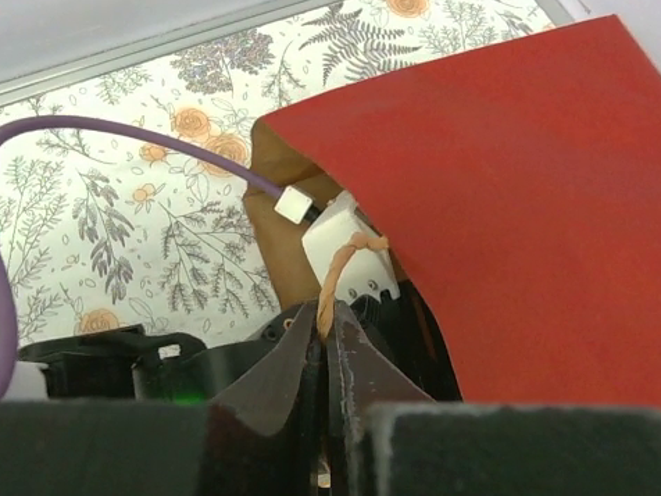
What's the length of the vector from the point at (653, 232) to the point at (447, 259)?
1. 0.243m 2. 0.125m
2

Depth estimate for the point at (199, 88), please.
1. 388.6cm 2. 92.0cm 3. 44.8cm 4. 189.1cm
3

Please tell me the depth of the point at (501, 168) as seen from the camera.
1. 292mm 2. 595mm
1

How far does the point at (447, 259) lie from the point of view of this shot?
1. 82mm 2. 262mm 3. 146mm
2

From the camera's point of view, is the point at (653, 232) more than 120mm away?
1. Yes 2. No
1

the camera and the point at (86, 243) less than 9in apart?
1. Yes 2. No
2

